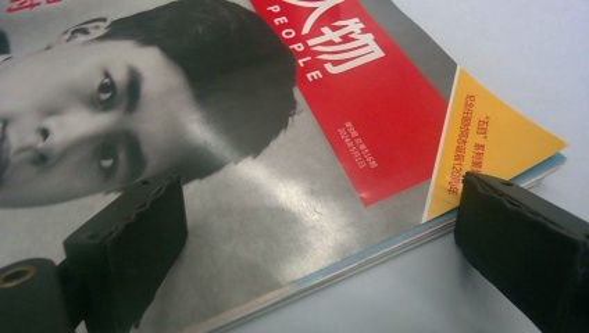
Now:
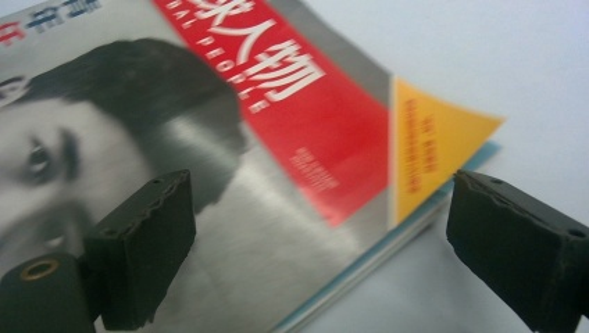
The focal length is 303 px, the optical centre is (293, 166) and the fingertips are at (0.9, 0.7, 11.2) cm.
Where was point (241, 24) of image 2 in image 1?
out of view
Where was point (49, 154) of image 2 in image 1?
[115, 87]
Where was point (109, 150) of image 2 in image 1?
[166, 91]
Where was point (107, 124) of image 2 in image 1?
[169, 69]
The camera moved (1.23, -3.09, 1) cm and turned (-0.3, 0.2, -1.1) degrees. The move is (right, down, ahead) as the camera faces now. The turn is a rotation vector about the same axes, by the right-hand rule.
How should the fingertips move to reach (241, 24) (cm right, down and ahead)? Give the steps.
In image 1: out of view, so can't triangulate
Depth ≈ 15.8 cm
Right of the camera = (x − centre x) × depth / focal length = (241 − 293) × 15.8 / 303 = -2.7 cm
Down from the camera = (y − centre y) × depth / focal length = (24 − 166) × 15.8 / 303 = -7.4 cm
From the fingertips = (right, down, depth) − fingertips = (-2.7, -7.4, 15.8) − (0.9, 0.7, 11.2) = (-3.6, -8.1, 4.6) cm
Between the fingers? no
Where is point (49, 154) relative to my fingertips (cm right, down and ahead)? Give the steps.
In image 1: (115, 87)
Lens distortion: small
Corrected for the turn = (115, 87) rotated by (0.3, -0.2, 1.1) degrees = (115, 82)
Parallax in y = 82 − 154 = -72 px
Pixels from centre = 82 − 166 = -84 px
Depth = (focal length × move down − pixels from centre × move ahead) / parallax = (303 × (-3.09) − (-84) × 1) / (-72) = (-936.27 − (-84)) / (-72) = -852.27 / (-72) = 11.8 cm
Right of the camera = (x − centre x) × depth / focal length = (49 − 293) × 11.8 / 303 = -9.5 cm
Down from the camera = (y − centre y) × depth / focal length = (154 − 166) × 11.8 / 303 = -0.5 cm
From the fingertips = (right, down, depth) − fingertips = (-9.5, -0.5, 11.8) − (0.9, 0.7, 11.2) = (-10.4, -1.2, 0.6) cm
Between the fingers? no
